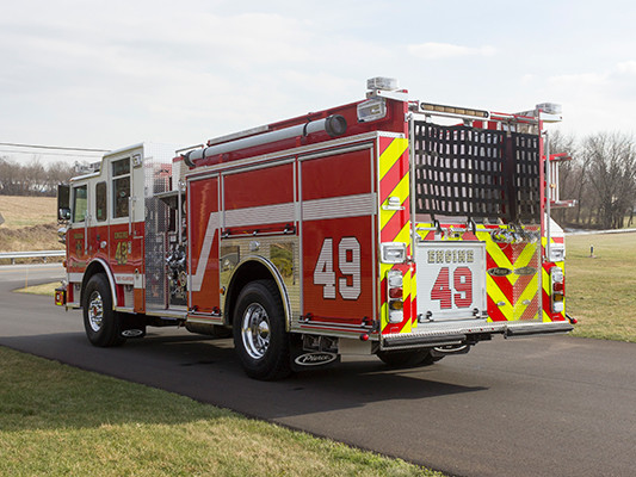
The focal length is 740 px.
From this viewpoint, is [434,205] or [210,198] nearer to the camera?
[434,205]

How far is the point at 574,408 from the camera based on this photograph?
22.0 feet

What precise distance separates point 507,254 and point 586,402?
1.77 meters

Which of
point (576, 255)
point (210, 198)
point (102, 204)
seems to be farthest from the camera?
point (576, 255)

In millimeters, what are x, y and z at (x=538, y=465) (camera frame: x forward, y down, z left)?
(4973, 1515, -1471)

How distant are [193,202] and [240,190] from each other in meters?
1.12

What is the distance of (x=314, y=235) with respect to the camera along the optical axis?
25.2 ft

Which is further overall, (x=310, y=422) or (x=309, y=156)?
(x=309, y=156)

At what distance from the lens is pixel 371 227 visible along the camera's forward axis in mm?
7002

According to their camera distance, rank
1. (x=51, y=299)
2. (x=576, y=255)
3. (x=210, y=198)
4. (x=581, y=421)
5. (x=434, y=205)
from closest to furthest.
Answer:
(x=581, y=421) < (x=434, y=205) < (x=210, y=198) < (x=51, y=299) < (x=576, y=255)

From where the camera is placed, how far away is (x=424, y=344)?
7042mm

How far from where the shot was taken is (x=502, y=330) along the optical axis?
7712 millimetres

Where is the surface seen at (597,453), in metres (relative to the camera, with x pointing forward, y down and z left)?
(5.24, 1.51, -1.96)

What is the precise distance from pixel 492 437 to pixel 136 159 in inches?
278

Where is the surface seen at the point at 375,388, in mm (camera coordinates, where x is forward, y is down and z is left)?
(7905, 1590, -608)

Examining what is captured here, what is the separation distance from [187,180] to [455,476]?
5.99 meters

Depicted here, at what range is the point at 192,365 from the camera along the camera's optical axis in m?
9.69

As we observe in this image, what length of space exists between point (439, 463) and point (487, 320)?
9.53 feet

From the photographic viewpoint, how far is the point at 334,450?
5.33m

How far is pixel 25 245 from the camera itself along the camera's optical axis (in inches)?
2132

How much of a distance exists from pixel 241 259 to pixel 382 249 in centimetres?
232

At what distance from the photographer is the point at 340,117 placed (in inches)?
296

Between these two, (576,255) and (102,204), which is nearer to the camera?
(102,204)
